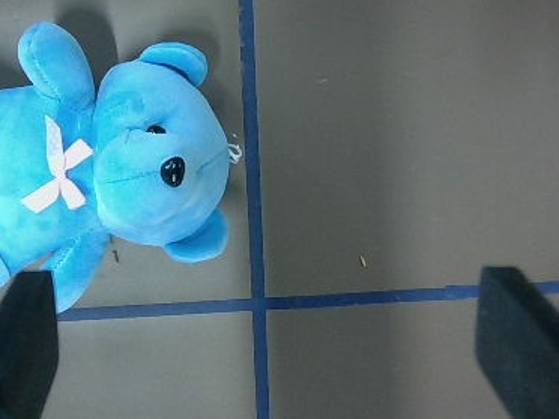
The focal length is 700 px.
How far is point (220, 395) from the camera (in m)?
0.507
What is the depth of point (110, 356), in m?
0.502
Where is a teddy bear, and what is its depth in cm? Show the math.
Location: (60, 165)
Opposite edges: (21, 39), (87, 284)
Size in the image = √((87 - 21)² + (284 - 39)²) = 254 px
Actual size ≈ 15.7 cm
Distance = focal length · actual size / size in the image = 700 · 15.7 / 254 = 43.3 cm
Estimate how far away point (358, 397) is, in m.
0.507
